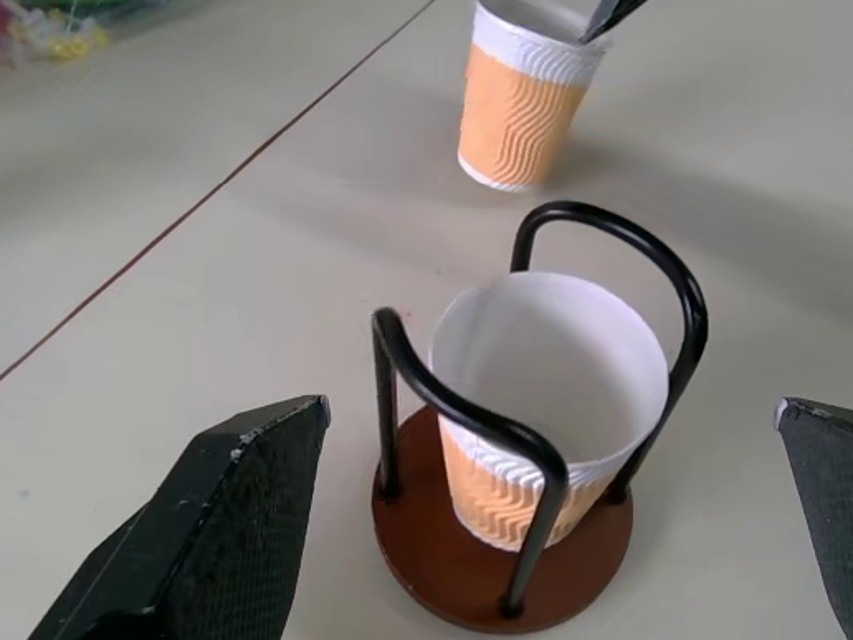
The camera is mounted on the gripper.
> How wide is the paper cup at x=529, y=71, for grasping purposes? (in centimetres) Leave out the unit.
5.7
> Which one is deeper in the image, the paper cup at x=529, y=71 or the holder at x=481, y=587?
paper cup
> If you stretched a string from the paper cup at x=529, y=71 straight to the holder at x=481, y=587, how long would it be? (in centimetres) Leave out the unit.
23.6
